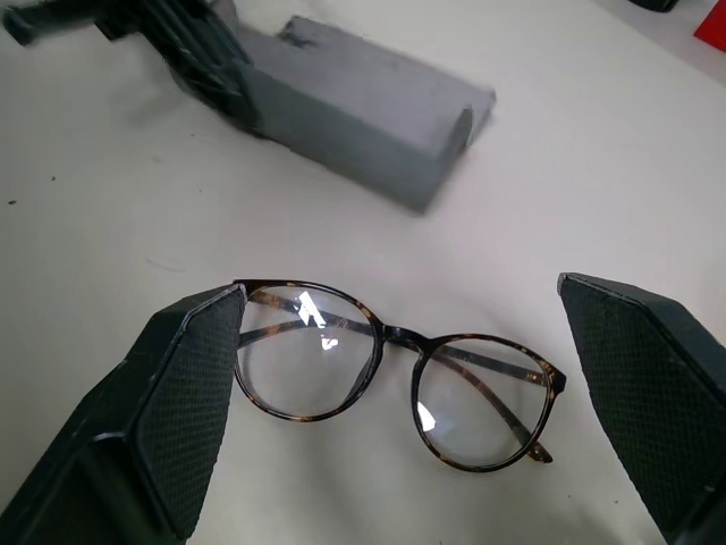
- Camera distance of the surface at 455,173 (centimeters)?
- 23.6 centimeters.
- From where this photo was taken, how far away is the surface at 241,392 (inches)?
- 5.9 inches.
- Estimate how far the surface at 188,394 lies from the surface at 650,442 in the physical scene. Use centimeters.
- 7.4 centimeters.
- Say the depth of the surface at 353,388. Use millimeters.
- 158 millimeters.
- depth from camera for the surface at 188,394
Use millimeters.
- 70 millimeters.
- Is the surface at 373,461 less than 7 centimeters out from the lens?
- No.
